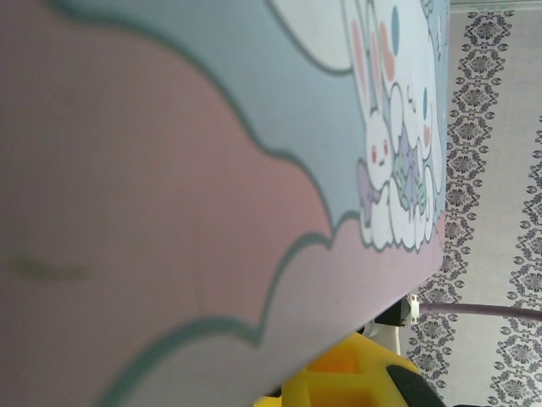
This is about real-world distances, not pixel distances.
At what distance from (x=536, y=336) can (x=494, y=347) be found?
0.205 ft

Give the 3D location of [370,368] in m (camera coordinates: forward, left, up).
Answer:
(0.062, -0.020, -0.030)

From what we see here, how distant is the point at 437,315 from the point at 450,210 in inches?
7.38

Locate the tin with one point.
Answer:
(212,170)

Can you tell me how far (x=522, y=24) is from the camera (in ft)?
1.857

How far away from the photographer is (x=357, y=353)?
6.7 centimetres

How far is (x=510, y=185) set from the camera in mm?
558

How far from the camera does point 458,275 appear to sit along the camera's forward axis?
0.577 metres

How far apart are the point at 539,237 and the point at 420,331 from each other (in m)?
0.250

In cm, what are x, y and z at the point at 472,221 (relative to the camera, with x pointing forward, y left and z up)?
(57.5, -36.0, -2.7)

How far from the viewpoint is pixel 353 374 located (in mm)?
61

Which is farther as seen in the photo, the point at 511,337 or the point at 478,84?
the point at 478,84

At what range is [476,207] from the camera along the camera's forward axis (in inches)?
22.60

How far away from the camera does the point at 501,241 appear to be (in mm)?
558

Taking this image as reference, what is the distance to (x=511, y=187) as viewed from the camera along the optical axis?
1.829 feet

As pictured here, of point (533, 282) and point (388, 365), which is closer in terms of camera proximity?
point (388, 365)

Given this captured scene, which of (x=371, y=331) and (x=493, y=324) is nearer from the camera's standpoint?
(x=371, y=331)

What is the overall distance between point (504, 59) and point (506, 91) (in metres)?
0.056
